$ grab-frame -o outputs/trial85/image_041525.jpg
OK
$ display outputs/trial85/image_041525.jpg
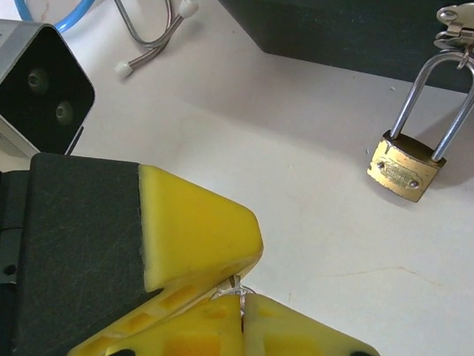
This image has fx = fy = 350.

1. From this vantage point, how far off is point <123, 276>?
Around 7.9 centimeters.
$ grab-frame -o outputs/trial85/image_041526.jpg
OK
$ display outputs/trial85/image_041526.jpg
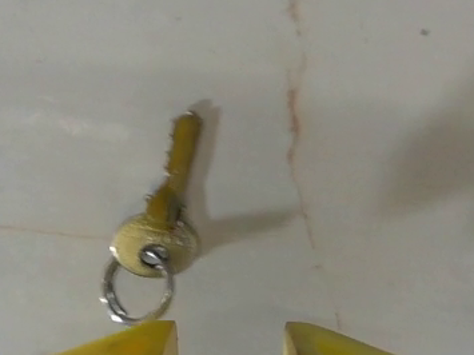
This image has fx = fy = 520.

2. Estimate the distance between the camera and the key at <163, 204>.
It's 9.7 centimeters away.
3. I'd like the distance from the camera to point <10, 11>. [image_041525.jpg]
I'd estimate 36.1 centimeters.
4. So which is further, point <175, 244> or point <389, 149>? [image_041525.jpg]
Point <389, 149> is further.
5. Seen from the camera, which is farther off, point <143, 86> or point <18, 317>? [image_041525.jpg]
The more distant is point <143, 86>.
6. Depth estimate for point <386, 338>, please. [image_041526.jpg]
Looks like 10.9 centimeters.
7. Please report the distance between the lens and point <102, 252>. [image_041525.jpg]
The depth is 8.1 centimeters.
